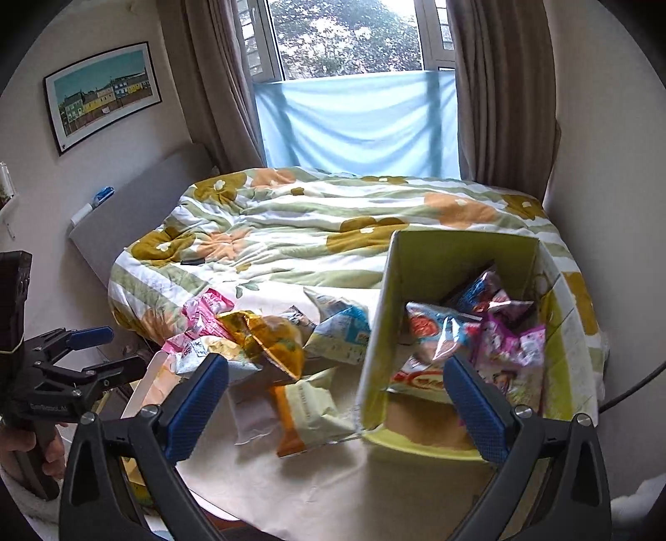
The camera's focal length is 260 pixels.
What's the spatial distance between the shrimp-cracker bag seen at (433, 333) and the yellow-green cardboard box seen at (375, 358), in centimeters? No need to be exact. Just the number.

10

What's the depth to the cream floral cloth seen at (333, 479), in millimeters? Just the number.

262

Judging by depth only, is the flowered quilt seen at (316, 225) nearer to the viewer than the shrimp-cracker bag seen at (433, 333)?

No

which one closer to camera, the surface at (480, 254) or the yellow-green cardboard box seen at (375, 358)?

yellow-green cardboard box seen at (375, 358)

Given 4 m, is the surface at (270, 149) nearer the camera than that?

Yes

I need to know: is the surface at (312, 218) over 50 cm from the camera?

Yes

